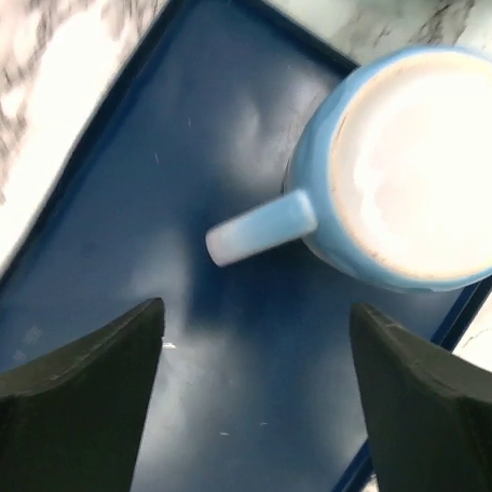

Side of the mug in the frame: right.
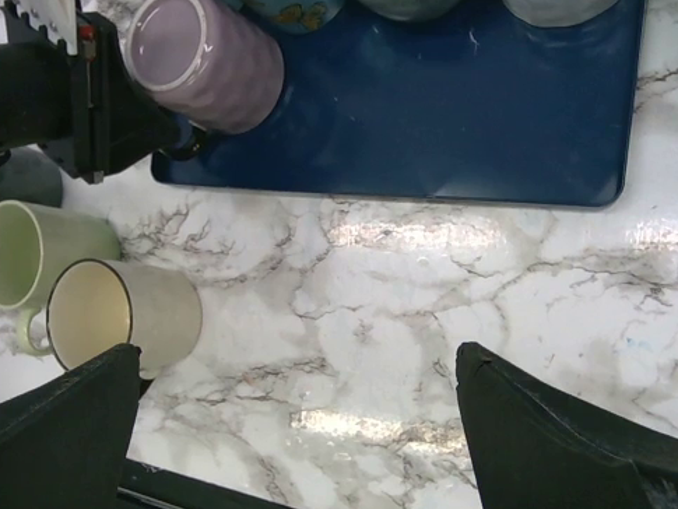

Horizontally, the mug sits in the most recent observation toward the left.
